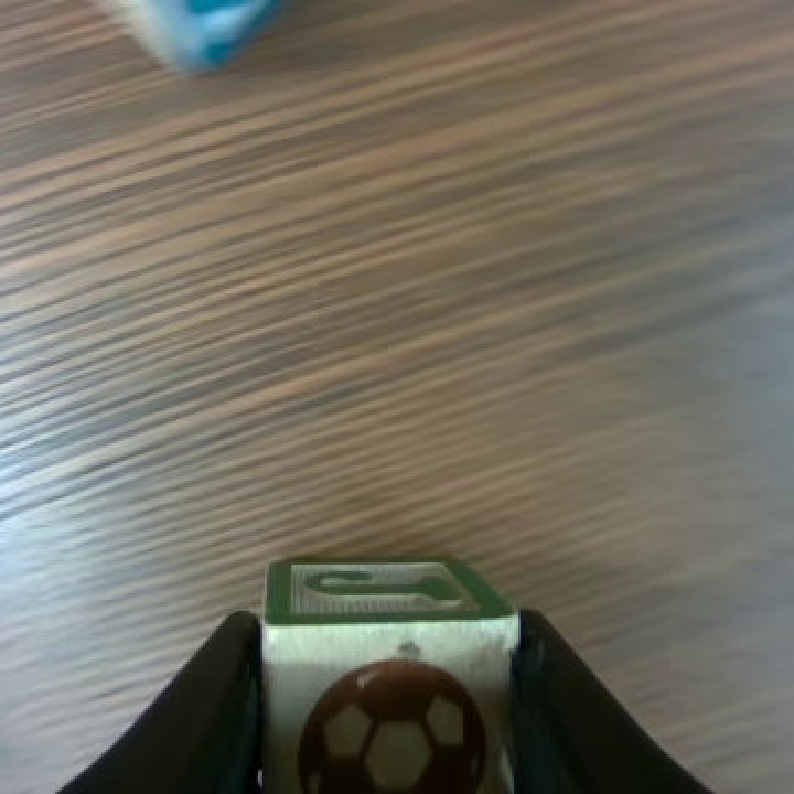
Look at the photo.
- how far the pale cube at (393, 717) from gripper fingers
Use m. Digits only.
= 0.019
